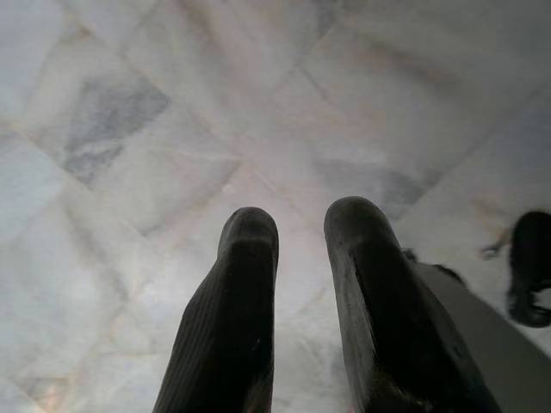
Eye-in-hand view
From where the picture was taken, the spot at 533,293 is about 618 mm away.
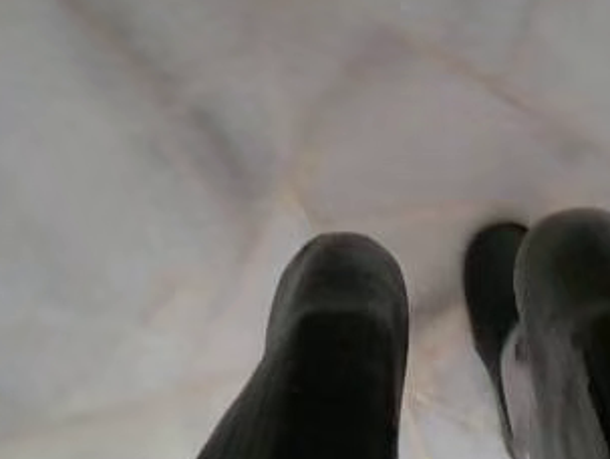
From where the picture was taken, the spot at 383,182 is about 646 mm away.
